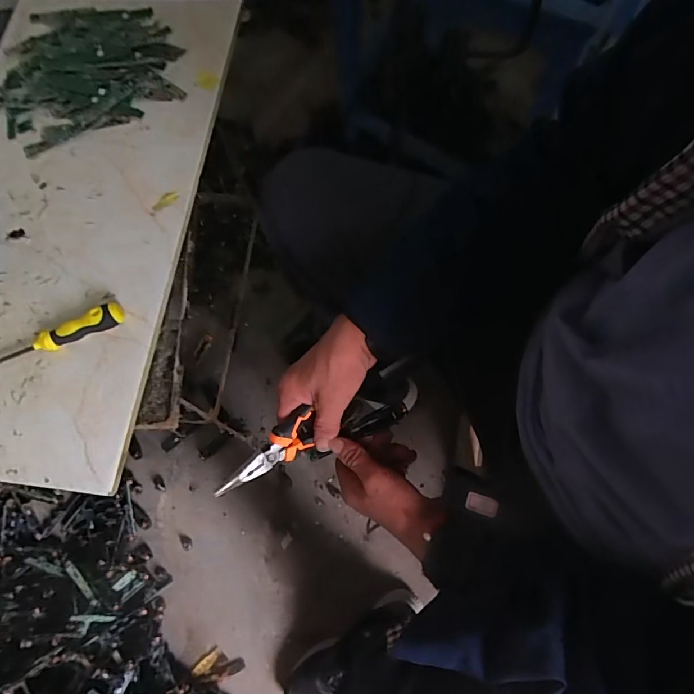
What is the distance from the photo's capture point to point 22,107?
1.808 feet

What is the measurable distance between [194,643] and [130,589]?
0.143 meters

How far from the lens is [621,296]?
10.41 inches

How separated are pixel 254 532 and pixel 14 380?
468 mm

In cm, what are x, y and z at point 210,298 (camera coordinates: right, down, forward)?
(-28.1, -8.9, 92.9)

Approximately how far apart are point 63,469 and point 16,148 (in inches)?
14.99

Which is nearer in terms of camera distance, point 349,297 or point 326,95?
point 349,297

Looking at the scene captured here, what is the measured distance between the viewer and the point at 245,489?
770 millimetres

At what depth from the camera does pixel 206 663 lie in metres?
0.670

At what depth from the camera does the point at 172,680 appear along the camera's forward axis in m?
0.645

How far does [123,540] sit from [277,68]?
1016 millimetres

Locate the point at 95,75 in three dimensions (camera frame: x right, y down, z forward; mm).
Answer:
(-281, -297, 542)

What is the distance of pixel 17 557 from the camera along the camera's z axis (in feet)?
2.467

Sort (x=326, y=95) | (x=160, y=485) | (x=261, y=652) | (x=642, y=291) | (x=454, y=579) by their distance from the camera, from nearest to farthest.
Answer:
(x=642, y=291) → (x=454, y=579) → (x=261, y=652) → (x=160, y=485) → (x=326, y=95)

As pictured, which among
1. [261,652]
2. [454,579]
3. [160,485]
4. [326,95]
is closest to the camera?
[454,579]

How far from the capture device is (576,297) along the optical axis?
0.326 metres

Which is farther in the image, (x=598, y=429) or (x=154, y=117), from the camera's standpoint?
(x=154, y=117)

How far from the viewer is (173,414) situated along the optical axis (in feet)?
1.353

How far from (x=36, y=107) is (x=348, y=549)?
29.10 inches

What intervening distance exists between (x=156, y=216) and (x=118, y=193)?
0.055 meters

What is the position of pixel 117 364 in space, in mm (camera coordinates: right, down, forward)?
(-216, 22, 417)

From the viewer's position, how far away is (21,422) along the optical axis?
0.403 meters

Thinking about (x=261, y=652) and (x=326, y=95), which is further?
(x=326, y=95)
